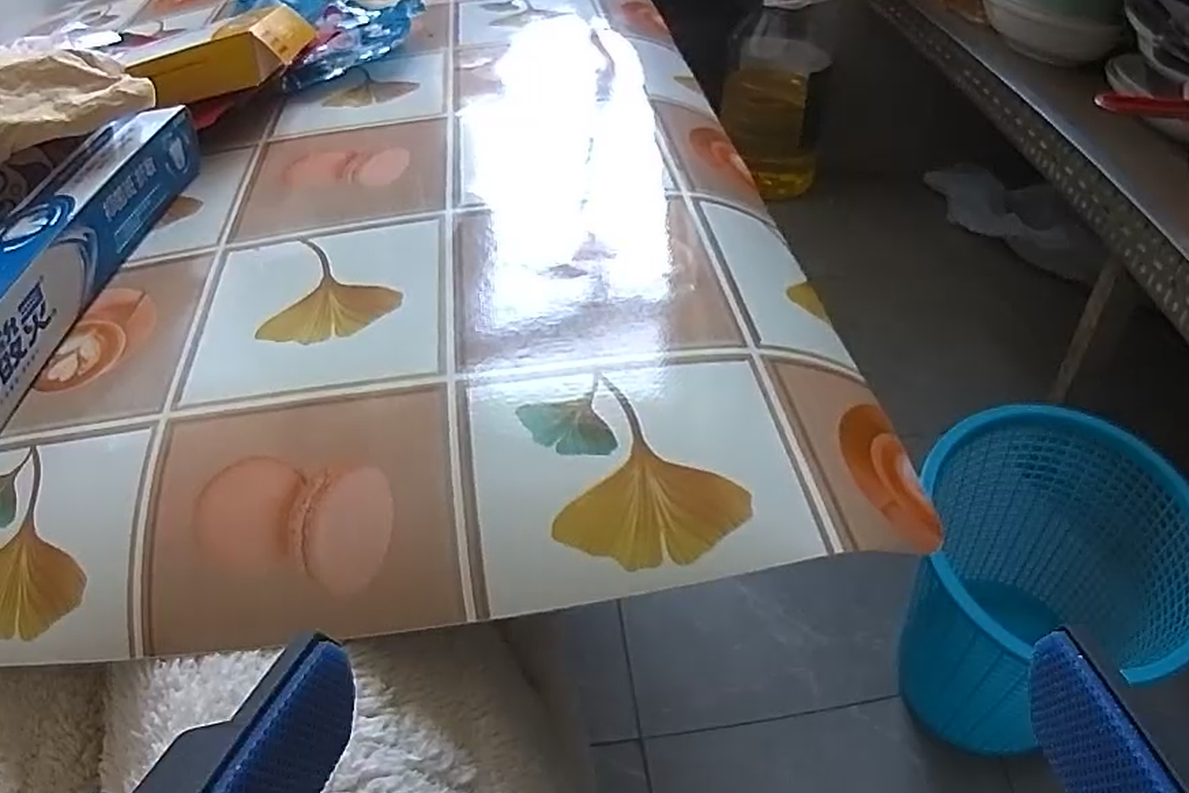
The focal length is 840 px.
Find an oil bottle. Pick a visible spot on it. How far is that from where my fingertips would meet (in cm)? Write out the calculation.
Where the fingertips would meet: at (704, 644), depth ≈ 12.9 cm
Oil bottle: at (775, 72), depth ≈ 111.5 cm
Ahead = object depth - fingertip depth = 111.5 - 12.9 = 98.6 cm
Right of the fingertips ≈ 10.9 cm
Down from the fingertips ≈ -52.0 cm
Total distance = √(ahead² + right² + down²) = √(98.6² + 10.9² + (-52.0)²) = 112.0 cm
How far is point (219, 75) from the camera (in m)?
0.342
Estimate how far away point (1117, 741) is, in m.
0.083
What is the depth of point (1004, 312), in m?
1.065
